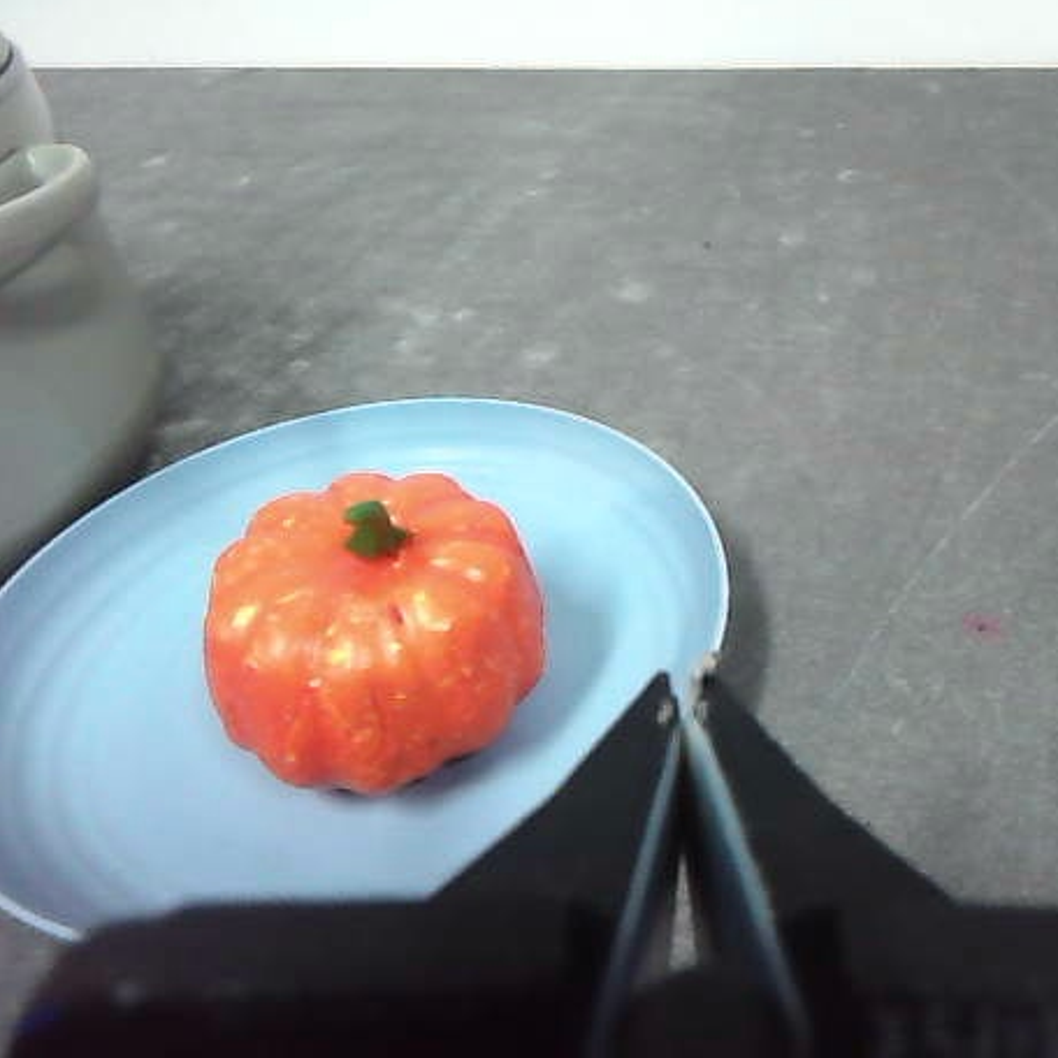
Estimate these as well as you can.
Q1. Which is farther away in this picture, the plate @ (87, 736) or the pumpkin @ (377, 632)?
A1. The plate

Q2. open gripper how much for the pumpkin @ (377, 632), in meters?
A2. 0.076 m

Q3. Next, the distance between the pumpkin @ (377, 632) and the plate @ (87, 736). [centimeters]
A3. 10.5 cm

